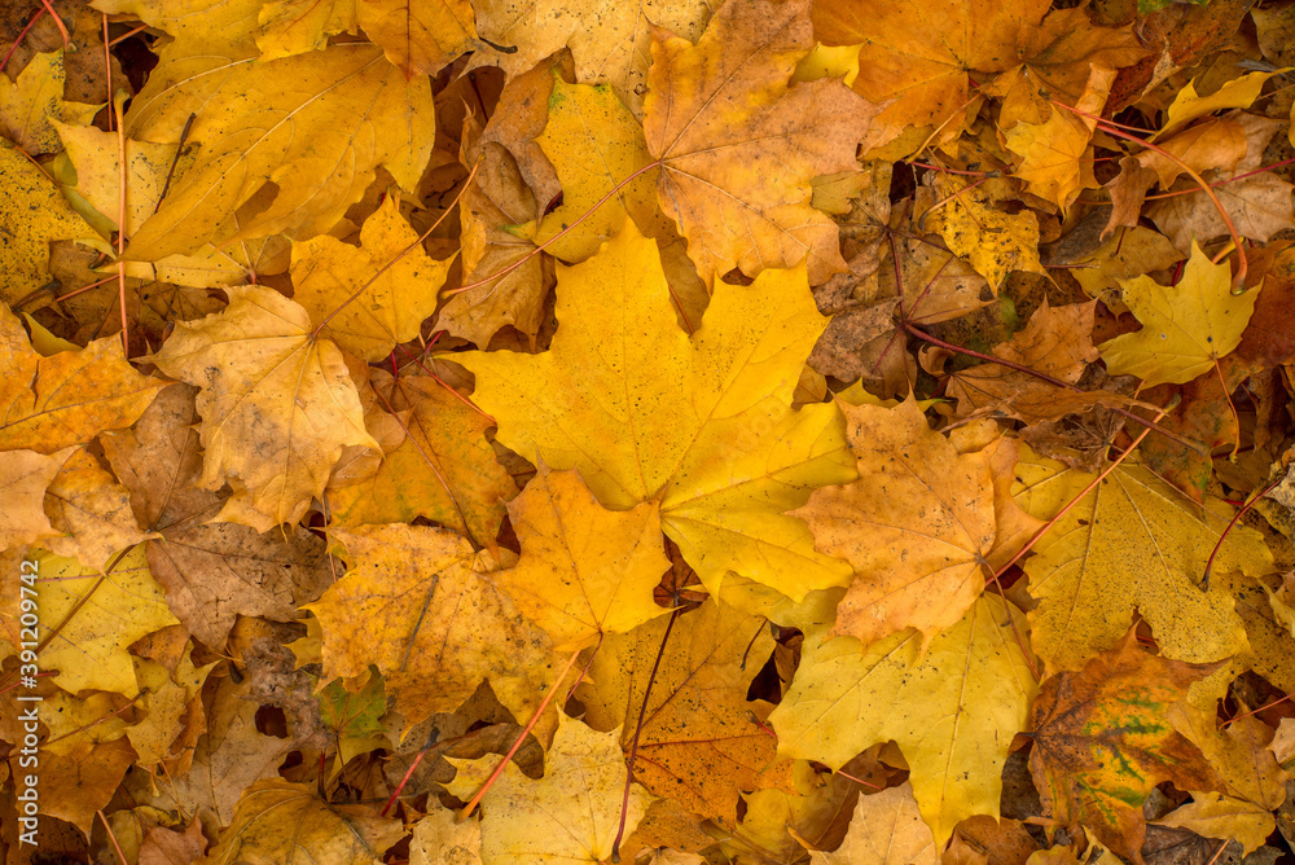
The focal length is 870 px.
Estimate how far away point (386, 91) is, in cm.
33.9
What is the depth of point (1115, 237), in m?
0.375
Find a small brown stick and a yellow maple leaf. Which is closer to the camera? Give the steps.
Small brown stick: at (1050, 381), depth ≈ 35.6 cm
Yellow maple leaf: at (699, 404), depth ≈ 31.9 cm
Depths: 31.9 < 35.6
Answer: yellow maple leaf
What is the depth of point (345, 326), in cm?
33.7
